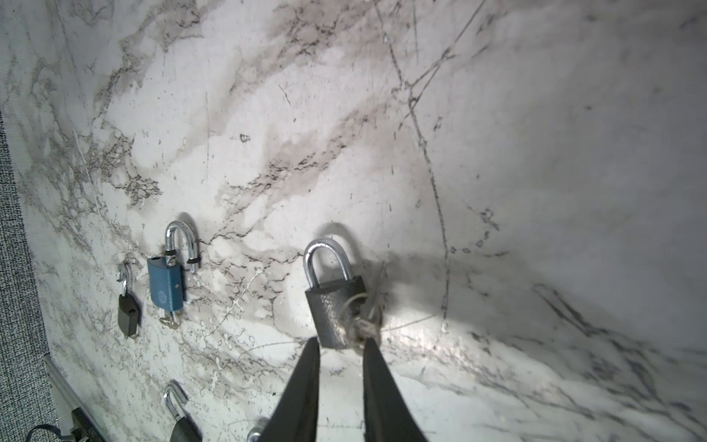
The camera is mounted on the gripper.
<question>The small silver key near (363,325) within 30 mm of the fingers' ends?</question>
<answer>yes</answer>
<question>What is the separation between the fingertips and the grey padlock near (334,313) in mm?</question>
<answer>23</answer>
